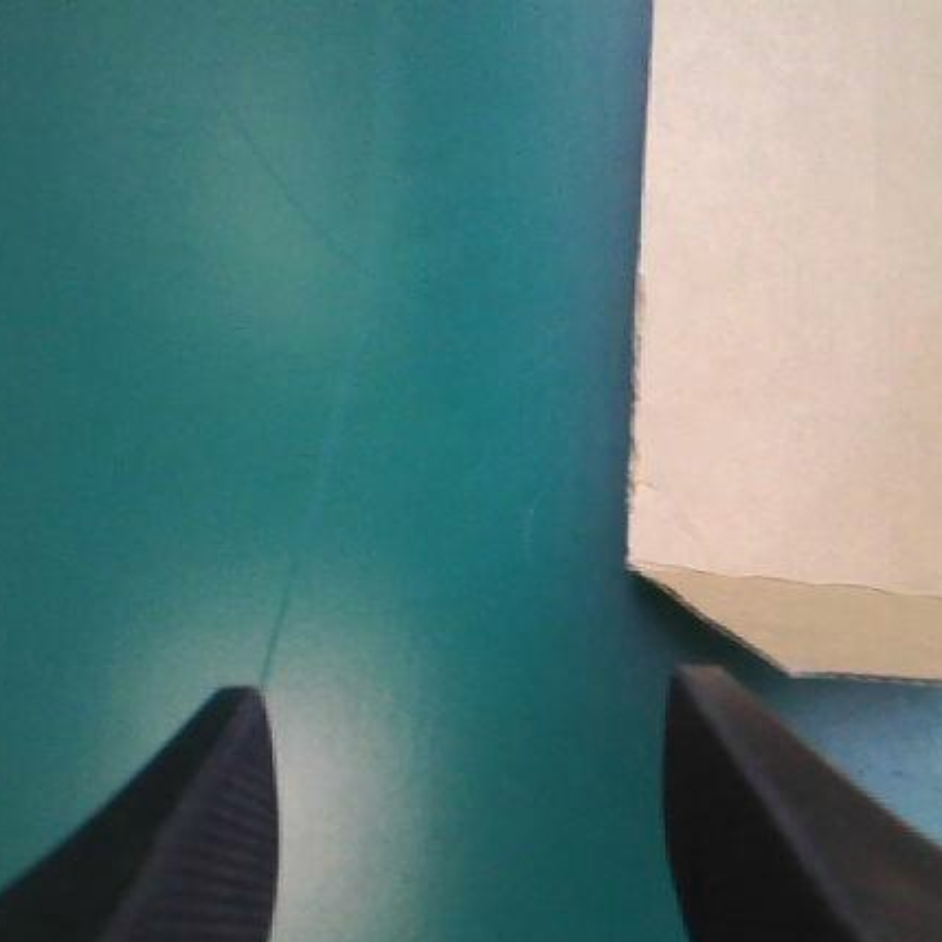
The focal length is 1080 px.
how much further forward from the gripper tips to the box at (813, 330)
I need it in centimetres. 22.0 centimetres
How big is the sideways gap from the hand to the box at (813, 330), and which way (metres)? 0.108 metres to the right
